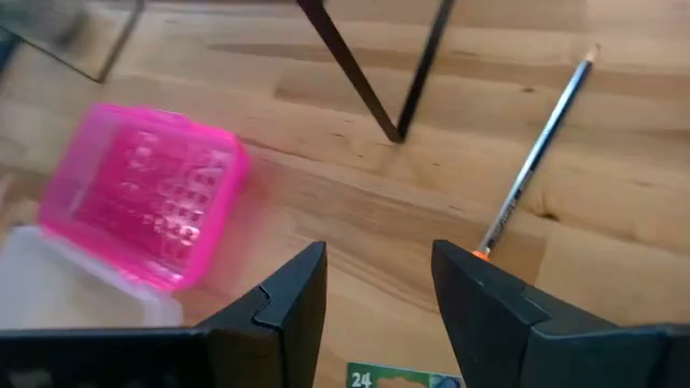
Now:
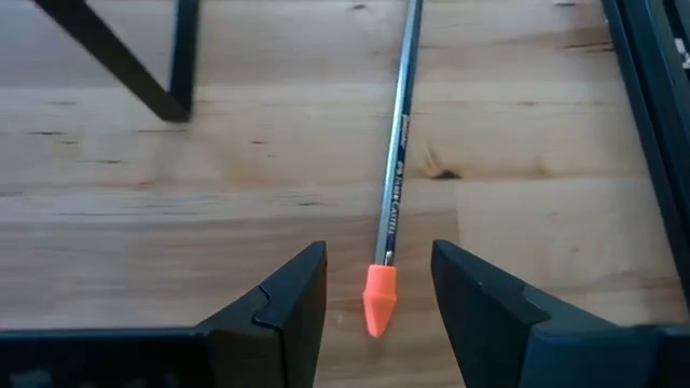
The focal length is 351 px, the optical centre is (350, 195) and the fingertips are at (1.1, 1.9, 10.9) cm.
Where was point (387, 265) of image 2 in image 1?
[484, 256]
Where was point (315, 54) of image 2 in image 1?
[488, 117]
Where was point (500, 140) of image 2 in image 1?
[602, 204]
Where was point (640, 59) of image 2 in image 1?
out of view
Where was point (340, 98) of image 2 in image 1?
[494, 149]
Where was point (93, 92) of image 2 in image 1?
[362, 117]
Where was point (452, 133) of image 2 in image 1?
[564, 189]
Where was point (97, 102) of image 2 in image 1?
[363, 124]
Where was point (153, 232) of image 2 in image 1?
[369, 197]
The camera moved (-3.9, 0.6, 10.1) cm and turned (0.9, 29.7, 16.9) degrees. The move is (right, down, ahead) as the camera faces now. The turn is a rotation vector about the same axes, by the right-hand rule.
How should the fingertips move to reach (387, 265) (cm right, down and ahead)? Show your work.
Match in image 1: (484, 256)
Lens distortion: small
Corrected for the turn = (484, 256) rotated by (-0.9, -29.7, -16.9) degrees = (310, 245)
Disparity in x = 310 - 387 = -77 px
Pixels from centre = 310 - 350 = -40 px
Depth = (focal length * move right - pixels from centre * move ahead) / disparity = (351 * (-3.9) - (-40) * 10.1) / (-77) = (-1368.9 - (-404)) / (-77) = -964.9 / (-77) = 12.5 cm
Right of the camera = (x - centre x) * depth / focal length = (387 - 350) * 12.5 / 351 = 1.3 cm
Down from the camera = (y - centre y) * depth / focal length = (265 - 195) * 12.5 / 351 = 2.5 cm
From the fingertips = (right, down, depth) - fingertips = (1.3, 2.5, 12.5) - (1.1, 1.9, 10.9) = (0.2, 0.6, 1.6) cm
Between the fingers? maybe
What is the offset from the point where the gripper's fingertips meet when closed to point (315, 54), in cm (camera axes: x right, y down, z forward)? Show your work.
Match in image 1: (488, 117)
Lens distortion: small
Corrected for the turn = (488, 117) rotated by (-0.9, -29.7, -16.9) degrees = (275, 118)
Disparity in y = 118 - 54 = 64 px
Pixels from centre = 118 - 195 = -77 px
Depth = (focal length * move down - pixels from centre * move ahead) / disparity = (351 * 0.6 - (-77) * 10.1) / 64 = (210.6 - (-777.7)) / 64 = 988.3 / 64 = 15.4 cm
Right of the camera = (x - centre x) * depth / focal length = (315 - 350) * 15.4 / 351 = -1.5 cm
Down from the camera = (y - centre y) * depth / focal length = (54 - 195) * 15.4 / 351 = -6.2 cm
From the fingertips = (right, down, depth) - fingertips = (-1.5, -6.2, 15.4) - (1.1, 1.9, 10.9) = (-2.6, -8.1, 4.5) cm
Between the fingers? no
